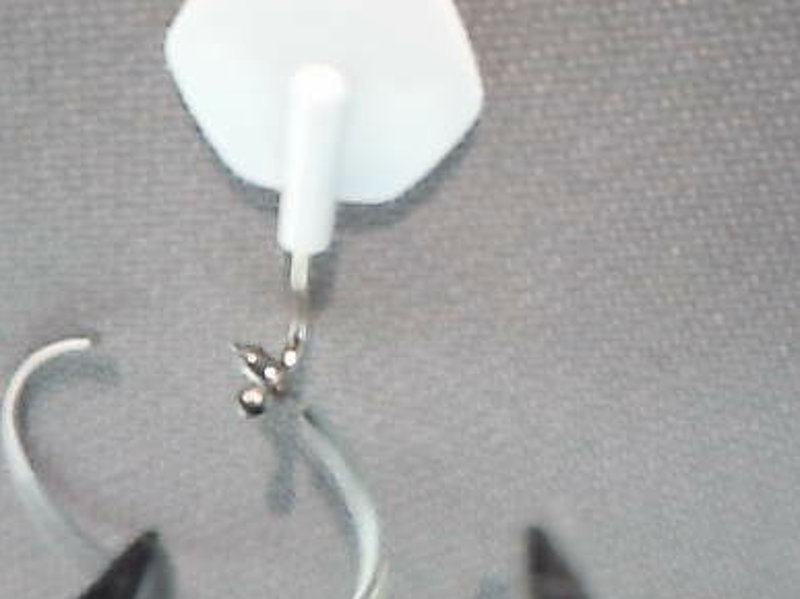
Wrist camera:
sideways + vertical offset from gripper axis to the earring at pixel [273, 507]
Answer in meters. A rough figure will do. It's 0.02 m to the left and 0.03 m down in the gripper's frame.
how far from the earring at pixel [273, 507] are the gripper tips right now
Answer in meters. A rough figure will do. Something like 0.04 m.
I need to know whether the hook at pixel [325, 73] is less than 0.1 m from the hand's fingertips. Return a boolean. True
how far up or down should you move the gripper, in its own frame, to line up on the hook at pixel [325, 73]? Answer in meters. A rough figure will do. For the arm to point straight at the hook at pixel [325, 73], its up/down shift in gripper coordinates is 0.04 m up.
